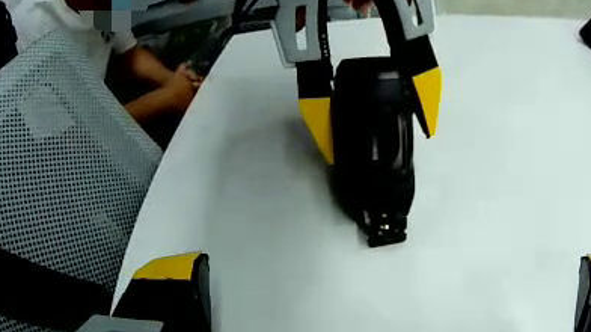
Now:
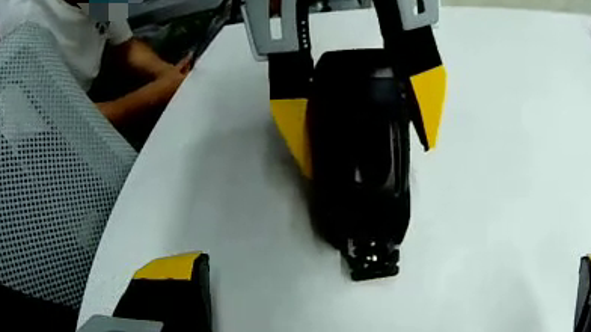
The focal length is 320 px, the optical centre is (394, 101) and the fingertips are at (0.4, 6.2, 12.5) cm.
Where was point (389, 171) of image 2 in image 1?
[398, 153]
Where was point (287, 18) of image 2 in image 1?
[310, 33]
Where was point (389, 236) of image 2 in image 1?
[398, 207]
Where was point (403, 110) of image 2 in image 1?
[407, 104]
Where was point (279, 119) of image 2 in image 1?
[306, 115]
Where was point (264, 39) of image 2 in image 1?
[292, 50]
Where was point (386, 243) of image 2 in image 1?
[396, 214]
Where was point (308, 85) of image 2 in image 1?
[329, 86]
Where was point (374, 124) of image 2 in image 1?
[386, 115]
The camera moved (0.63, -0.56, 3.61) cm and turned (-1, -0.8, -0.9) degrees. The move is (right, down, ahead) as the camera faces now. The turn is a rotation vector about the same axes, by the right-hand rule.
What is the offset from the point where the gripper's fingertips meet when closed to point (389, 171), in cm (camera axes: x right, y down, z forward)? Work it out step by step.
Match in image 1: (398, 153)
Lens distortion: small
Without the rotation = (398, 153) rotated by (1, 0.8, 0.9) degrees = (402, 147)
Shift in y = 147 - 171 = -24 px
Pixels from centre = 147 - 101 = 46 px
Depth = (focal length · move down - pixels from centre · move ahead) / shift = (320 · (-0.56) - 46 · 3.61) / (-24) = (-179.2 - 166.06) / (-24) = -345.26 / (-24) = 14.4 cm
Right of the camera = (x - centre x) · depth / focal length = (389 - 394) · 14.4 / 320 = -0.2 cm
Down from the camera = (y - centre y) · depth / focal length = (171 - 101) · 14.4 / 320 = 3.1 cm
Offset = (right, down, depth) - fingertips = (-0.2, 3.1, 14.4) - (0.4, 6.2, 12.5) = (-0.6, -3.1, 1.9) cm
Between the fingers? no
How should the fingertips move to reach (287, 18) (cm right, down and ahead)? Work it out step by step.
Match in image 1: (310, 33)
Lens distortion: too large to triangulate
Depth ≈ 14.5 cm
Right of the camera ≈ -5.2 cm
Down from the camera ≈ -4.0 cm
Offset = (right, down, depth) - fingertips = (-5.2, -4.0, 14.5) - (0.4, 6.2, 12.5) = (-5.6, -10.2, 2.0) cm
Between the fingers? no
